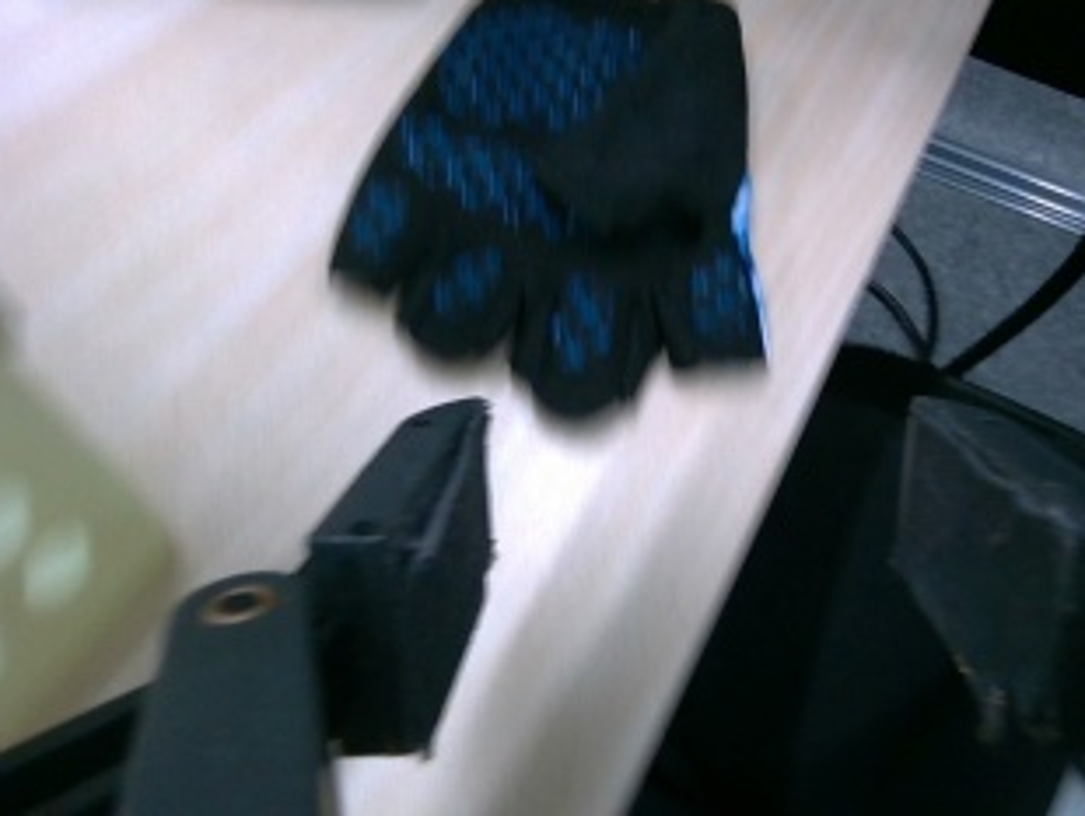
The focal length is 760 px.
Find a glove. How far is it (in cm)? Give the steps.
Pixel: (547, 222)
Edges: (355, 196), (747, 196)
Size in pixels = 747 - 355 = 392 px
Actual size ~ 8.6 cm
Depth = focal length * actual size / size in pixels = 760 * 8.6 / 392 = 16.7 cm
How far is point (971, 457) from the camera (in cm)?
8.4
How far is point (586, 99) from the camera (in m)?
0.179
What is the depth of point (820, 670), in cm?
24.0
